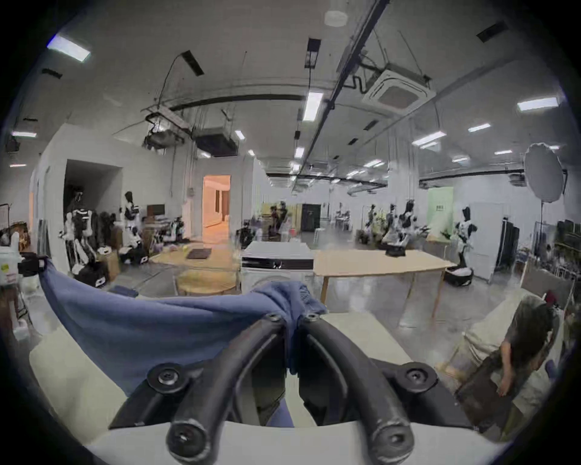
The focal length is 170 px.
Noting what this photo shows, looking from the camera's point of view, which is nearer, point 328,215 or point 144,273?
point 144,273

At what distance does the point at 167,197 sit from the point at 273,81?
5.00 metres

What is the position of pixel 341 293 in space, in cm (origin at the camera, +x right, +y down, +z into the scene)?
(81.5, 97.1, 257.0)

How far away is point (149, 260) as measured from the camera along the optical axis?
130.3cm

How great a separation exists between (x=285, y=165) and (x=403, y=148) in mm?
5229

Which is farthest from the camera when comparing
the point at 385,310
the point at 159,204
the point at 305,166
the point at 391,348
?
the point at 305,166

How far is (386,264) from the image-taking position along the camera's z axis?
5.069 feet

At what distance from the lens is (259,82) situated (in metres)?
2.93

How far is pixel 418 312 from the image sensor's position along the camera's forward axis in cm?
173.9

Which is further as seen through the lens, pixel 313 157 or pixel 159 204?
pixel 313 157

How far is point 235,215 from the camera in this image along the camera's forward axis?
6090mm

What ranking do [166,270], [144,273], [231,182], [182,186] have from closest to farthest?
[144,273]
[166,270]
[182,186]
[231,182]

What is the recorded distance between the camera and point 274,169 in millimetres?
7742

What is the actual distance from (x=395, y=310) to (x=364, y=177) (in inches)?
262.45

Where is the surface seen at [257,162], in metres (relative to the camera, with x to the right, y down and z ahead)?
(-1.299, -2.732, 6.303)

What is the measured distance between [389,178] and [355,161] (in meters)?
2.14

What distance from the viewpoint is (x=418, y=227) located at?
3.40 metres

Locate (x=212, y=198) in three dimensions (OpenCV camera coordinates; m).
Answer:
(-3.018, -1.307, 6.144)

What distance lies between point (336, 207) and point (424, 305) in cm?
580.4

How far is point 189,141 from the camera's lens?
492.0 cm

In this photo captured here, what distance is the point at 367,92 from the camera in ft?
6.77

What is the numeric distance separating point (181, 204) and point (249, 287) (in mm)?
5328

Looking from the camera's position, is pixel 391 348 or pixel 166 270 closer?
pixel 391 348
